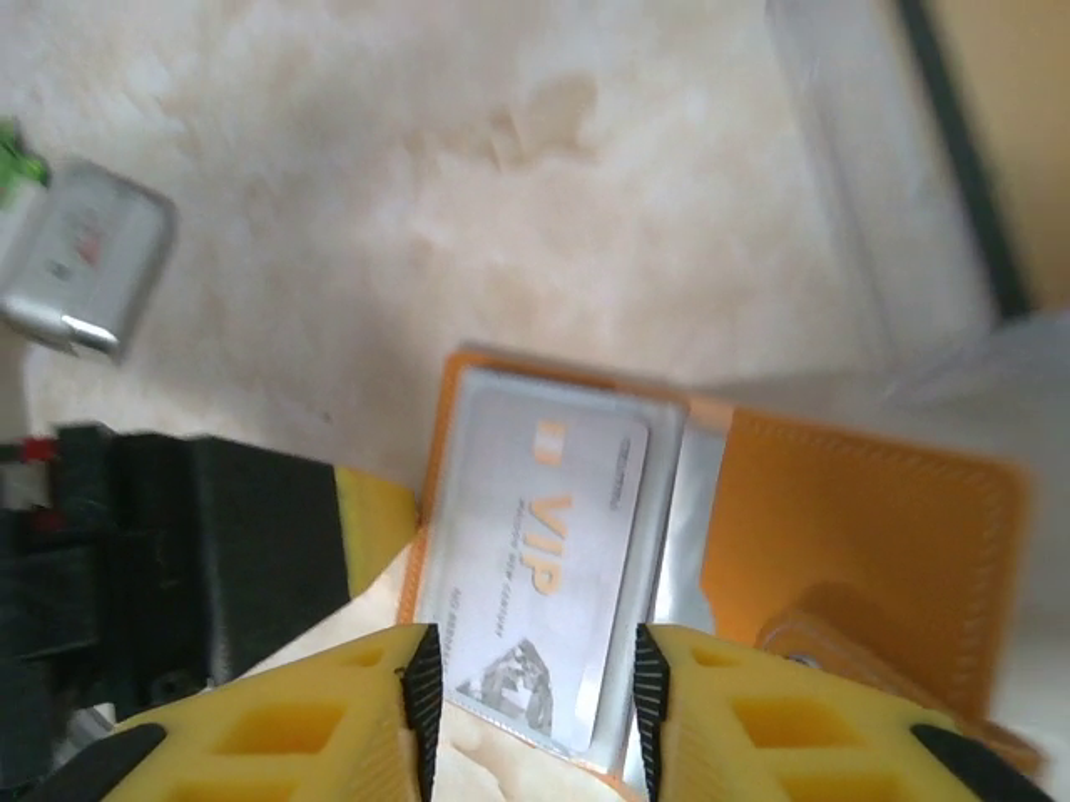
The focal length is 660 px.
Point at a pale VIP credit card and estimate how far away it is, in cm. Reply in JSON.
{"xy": [544, 466], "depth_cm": 17.8}
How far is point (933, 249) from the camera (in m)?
0.138
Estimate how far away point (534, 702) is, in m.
0.176
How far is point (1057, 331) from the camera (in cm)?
12.6
